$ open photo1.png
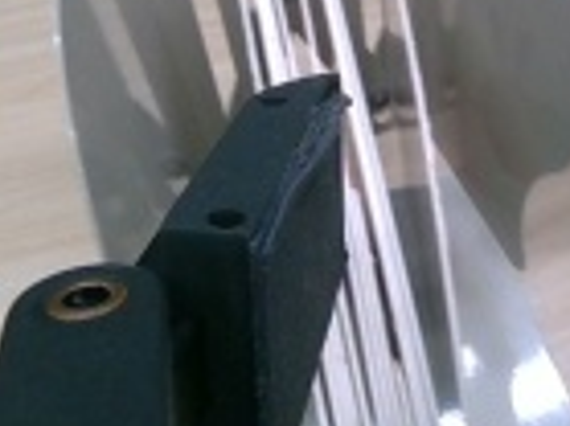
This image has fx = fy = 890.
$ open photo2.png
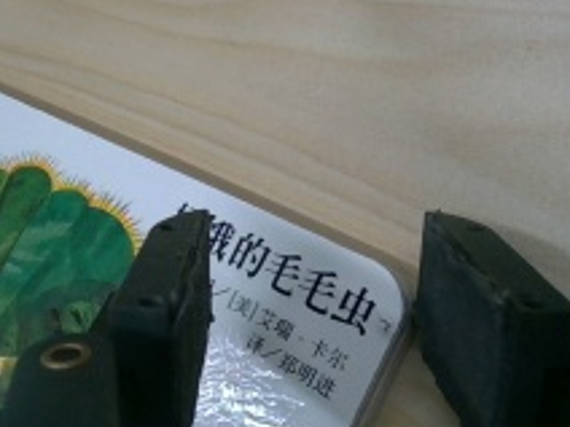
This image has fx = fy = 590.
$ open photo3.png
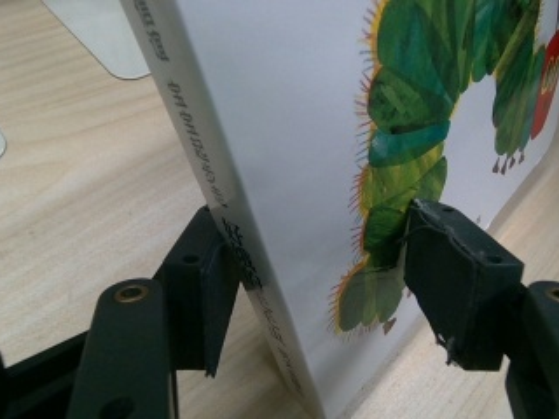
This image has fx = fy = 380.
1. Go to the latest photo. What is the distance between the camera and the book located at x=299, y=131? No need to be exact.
64 mm
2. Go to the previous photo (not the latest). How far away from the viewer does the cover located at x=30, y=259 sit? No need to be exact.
158 mm
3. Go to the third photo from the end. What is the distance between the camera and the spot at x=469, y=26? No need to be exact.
255 mm
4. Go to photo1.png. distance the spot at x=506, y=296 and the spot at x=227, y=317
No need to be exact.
224 mm
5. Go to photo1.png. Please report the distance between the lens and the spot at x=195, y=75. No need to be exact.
273 mm
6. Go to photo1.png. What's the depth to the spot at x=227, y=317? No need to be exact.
78 mm
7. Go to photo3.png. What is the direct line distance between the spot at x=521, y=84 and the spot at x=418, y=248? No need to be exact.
93 mm
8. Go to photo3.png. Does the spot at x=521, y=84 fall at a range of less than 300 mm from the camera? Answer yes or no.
yes
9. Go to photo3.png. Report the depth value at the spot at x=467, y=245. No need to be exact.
74 mm
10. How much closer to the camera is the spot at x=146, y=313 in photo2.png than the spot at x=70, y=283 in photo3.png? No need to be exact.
57 mm
